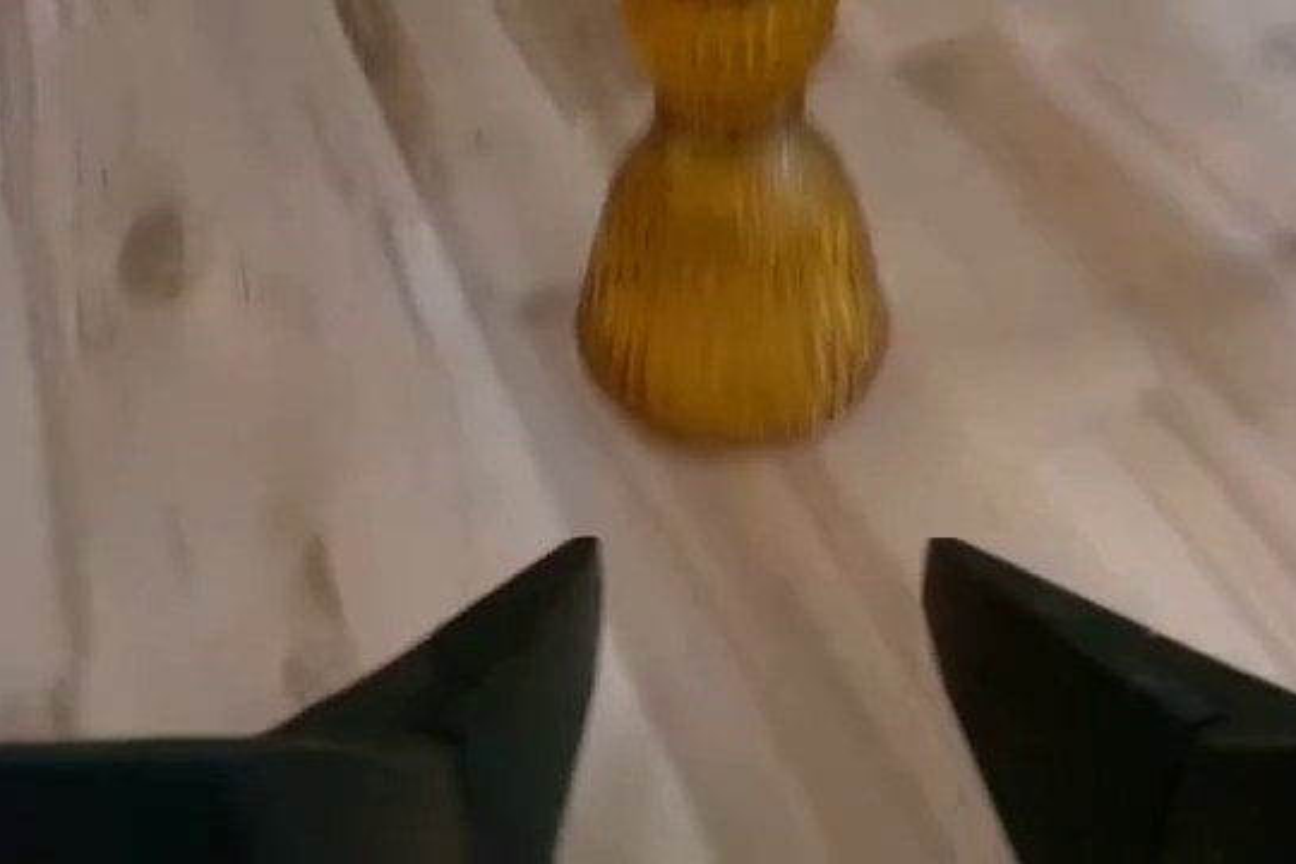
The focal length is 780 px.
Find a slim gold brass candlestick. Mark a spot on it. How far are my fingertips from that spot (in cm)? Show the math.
Where the fingertips would meet: at (773, 568), depth: about 10.9 cm
Slim gold brass candlestick: at (733, 310), depth: about 14.7 cm
Ahead = object depth - fingertip depth = 14.7 - 10.9 = 3.8 cm
Right of the fingertips: about -0.4 cm
Down from the fingertips: about -4.2 cm
Distance = sqrt(ahead^2 + right^2 + down^2) = sqrt(3.8^2 + (-0.4)^2 + (-4.2)^2) = 5.7 cm
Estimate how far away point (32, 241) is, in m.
0.202
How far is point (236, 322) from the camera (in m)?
0.190
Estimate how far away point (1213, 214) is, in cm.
19.8
